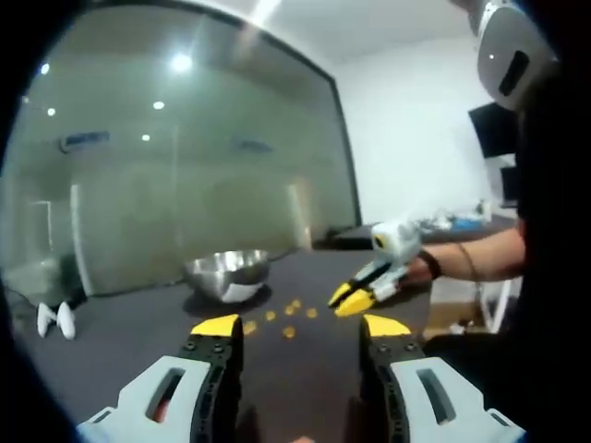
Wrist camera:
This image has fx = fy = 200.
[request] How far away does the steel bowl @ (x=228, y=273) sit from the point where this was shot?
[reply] ~12 in
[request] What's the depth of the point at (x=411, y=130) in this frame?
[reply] ~50 in
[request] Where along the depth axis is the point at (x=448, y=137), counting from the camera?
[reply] ~43 in
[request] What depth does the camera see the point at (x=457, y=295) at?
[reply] ~45 in
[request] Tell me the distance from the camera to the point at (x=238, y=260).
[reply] ~19 in
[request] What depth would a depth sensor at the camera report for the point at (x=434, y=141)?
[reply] ~46 in
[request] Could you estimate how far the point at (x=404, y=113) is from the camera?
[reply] ~50 in
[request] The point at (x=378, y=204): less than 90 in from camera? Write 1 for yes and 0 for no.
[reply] 1
